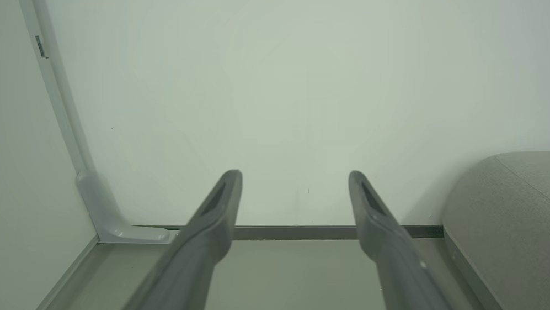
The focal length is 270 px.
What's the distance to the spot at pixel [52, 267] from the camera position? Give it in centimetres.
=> 52.0 centimetres
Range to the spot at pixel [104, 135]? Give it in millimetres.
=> 602 millimetres
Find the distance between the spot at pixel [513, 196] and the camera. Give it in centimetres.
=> 47.6 centimetres
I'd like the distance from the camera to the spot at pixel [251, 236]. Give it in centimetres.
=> 74.7 centimetres
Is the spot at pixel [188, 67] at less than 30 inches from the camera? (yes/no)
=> Yes
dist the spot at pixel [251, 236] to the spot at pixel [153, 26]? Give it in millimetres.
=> 545 millimetres
